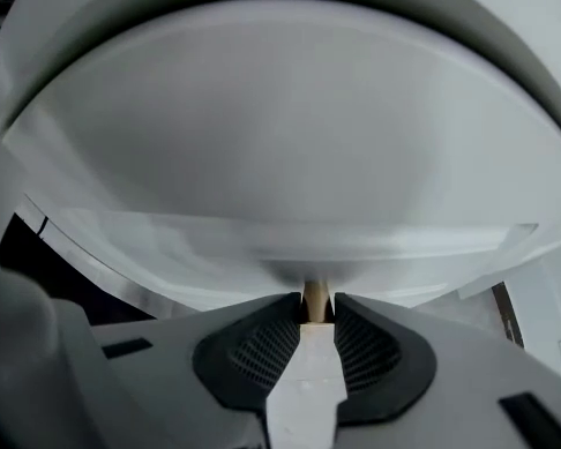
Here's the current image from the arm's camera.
Q1. closer one? the point at 237,332 / the small tan knob
(Use "none" if it's out of view.)
A1. the point at 237,332

Q2. Camera-to-point at 257,319 range? No need to be exact. Say it as you would aloud.
A2. seventy-nine millimetres

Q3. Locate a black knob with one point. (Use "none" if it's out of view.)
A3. none

